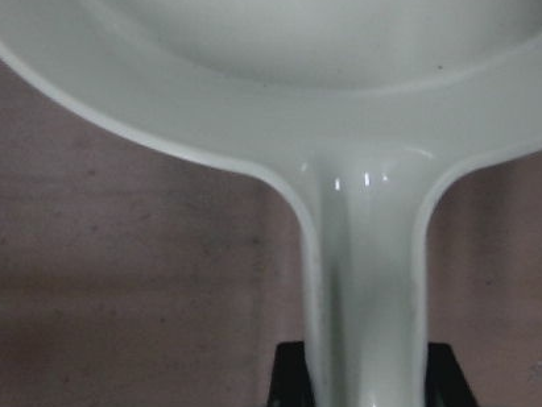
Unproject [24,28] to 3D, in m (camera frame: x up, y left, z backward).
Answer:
(0.045, 0.062, -0.158)

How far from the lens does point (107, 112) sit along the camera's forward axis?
0.15m

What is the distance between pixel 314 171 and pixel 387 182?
1.9 cm

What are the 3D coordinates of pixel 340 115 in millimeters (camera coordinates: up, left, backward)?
(26, -21, -178)

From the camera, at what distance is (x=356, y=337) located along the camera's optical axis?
0.15 metres

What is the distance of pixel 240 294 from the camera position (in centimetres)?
28.5

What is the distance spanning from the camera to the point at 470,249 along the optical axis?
280 millimetres

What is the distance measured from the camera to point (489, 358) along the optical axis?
29.1 centimetres

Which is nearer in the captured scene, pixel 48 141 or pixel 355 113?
pixel 355 113

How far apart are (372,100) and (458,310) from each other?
140mm

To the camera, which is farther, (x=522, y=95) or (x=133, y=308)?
(x=133, y=308)

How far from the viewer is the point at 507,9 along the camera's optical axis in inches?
7.39

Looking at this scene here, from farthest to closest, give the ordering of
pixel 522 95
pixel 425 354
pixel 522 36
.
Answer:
pixel 522 36 > pixel 522 95 > pixel 425 354

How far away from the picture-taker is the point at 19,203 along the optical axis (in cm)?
27.6

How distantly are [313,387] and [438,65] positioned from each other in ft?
0.36

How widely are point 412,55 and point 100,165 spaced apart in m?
0.15

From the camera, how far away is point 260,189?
0.27m

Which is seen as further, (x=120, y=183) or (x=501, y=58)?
(x=120, y=183)

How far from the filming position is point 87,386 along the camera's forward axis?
0.29 meters

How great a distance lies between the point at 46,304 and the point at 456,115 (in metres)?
0.20

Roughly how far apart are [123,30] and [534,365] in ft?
0.78

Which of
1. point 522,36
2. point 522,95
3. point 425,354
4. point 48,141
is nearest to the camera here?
point 425,354

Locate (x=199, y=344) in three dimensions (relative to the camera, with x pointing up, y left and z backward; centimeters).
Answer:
(-6.4, 3.2, -29.0)
